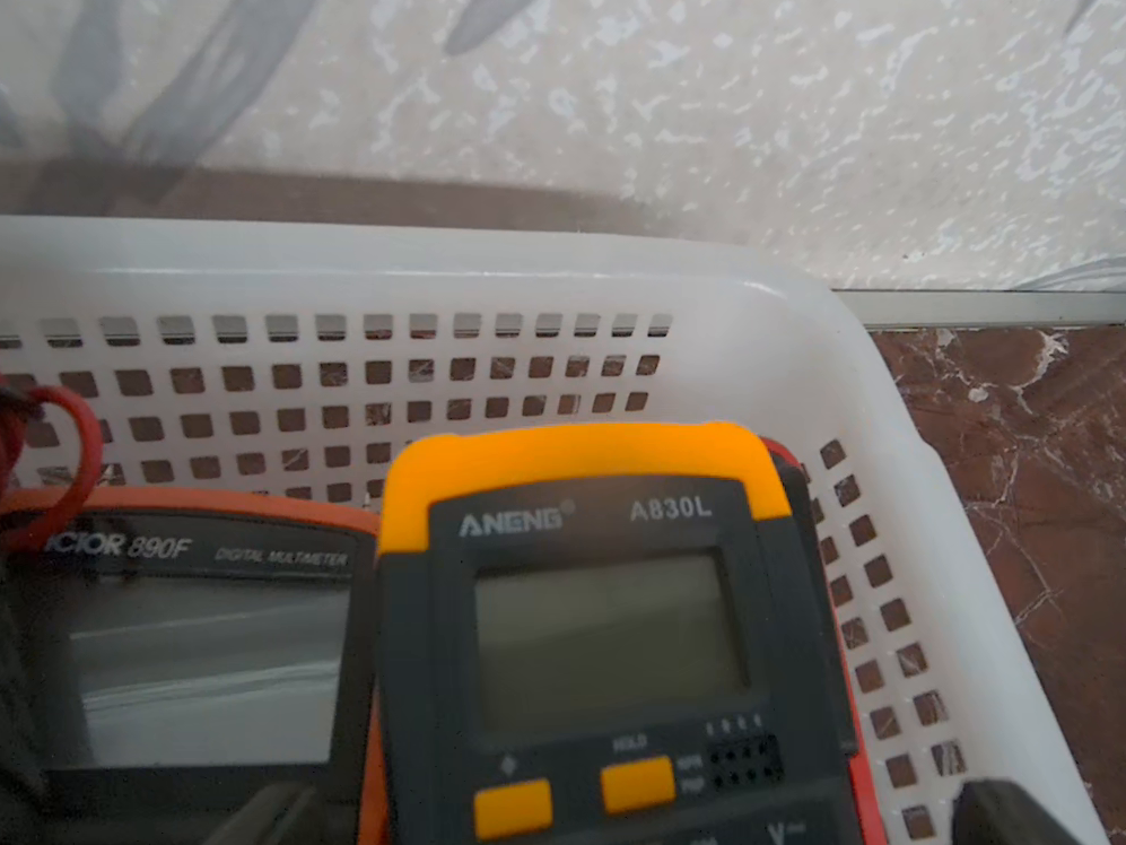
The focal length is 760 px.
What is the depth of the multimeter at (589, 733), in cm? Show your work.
Physical size ≈ 6.8 cm
Endpoints: (387, 764), (847, 695)
Apparent size = √((847 − 387)² + (764 − 695)²) = 465 px
Depth = focal length × physical size / apparent size = 760 × 6.8 / 465 = 11.1 cm
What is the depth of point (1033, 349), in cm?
39.8
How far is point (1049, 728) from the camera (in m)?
0.16
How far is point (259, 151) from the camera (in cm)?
25.7
